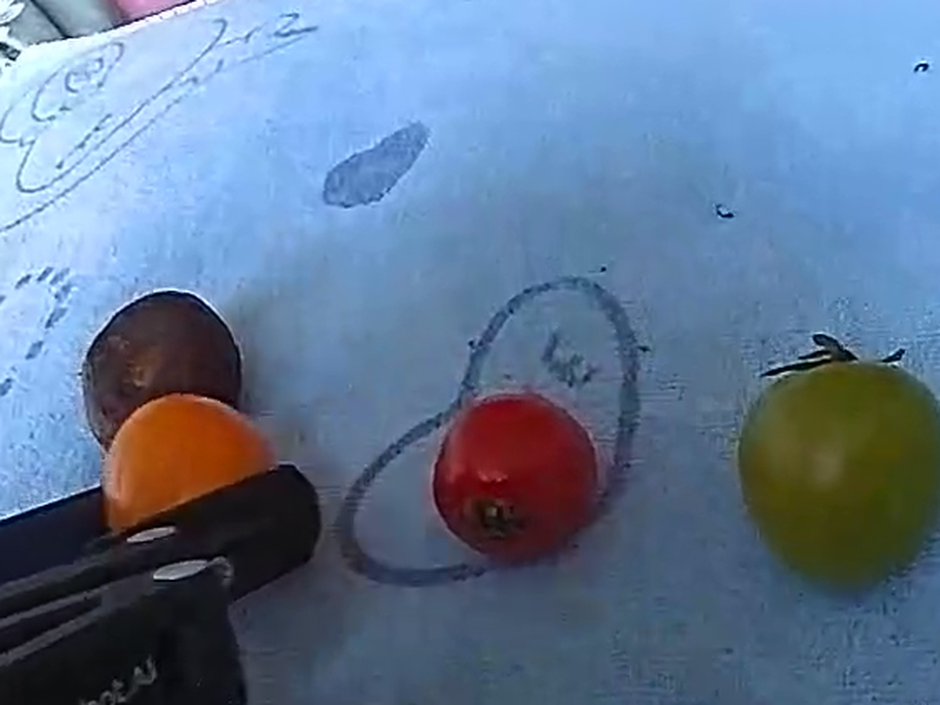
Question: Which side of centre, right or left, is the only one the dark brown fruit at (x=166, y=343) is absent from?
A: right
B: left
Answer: A

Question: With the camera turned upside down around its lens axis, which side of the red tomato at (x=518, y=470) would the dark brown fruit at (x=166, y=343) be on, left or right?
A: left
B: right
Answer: B

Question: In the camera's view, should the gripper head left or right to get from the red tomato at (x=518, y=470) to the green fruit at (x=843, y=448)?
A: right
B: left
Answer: A

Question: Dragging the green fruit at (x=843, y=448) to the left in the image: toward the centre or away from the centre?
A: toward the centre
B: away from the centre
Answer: A

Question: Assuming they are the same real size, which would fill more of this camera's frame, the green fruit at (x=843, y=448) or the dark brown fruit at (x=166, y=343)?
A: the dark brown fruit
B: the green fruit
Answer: B

